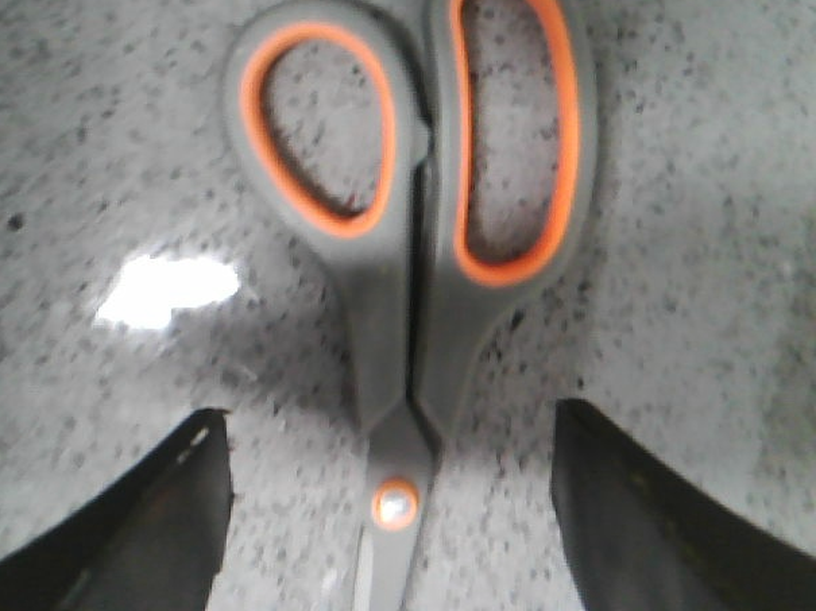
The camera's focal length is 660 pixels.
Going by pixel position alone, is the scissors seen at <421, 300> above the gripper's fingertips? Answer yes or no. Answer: Yes.
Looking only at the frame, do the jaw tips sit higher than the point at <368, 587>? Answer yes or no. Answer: Yes.
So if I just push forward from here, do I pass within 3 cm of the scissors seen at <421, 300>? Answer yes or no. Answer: yes
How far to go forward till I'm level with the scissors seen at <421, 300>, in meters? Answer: Roughly 0.038 m.
